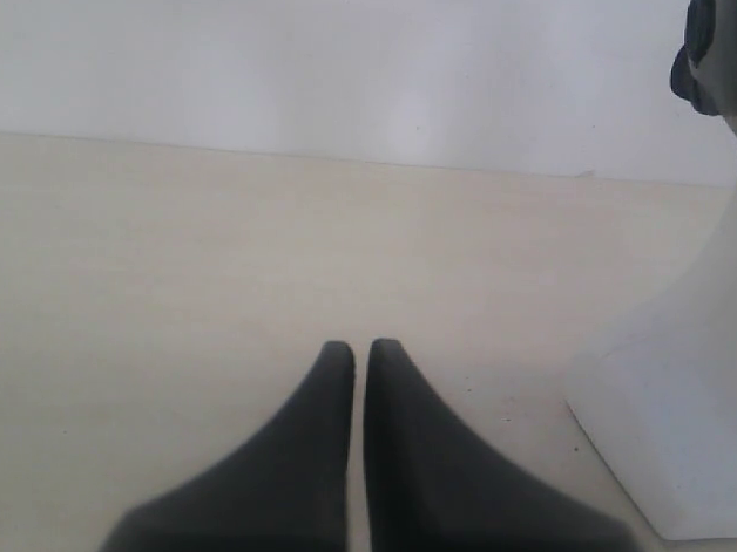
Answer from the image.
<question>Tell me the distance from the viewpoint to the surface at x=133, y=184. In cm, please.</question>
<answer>Roughly 53.8 cm.</answer>
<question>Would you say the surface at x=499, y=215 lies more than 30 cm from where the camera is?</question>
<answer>Yes.</answer>
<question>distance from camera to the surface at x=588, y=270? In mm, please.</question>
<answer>Roughly 490 mm.</answer>
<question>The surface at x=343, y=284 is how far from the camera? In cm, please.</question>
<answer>Roughly 43.6 cm.</answer>
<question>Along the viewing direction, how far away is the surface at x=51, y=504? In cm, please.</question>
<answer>Roughly 27.0 cm.</answer>
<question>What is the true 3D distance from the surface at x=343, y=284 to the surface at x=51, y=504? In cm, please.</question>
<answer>Roughly 23.0 cm.</answer>
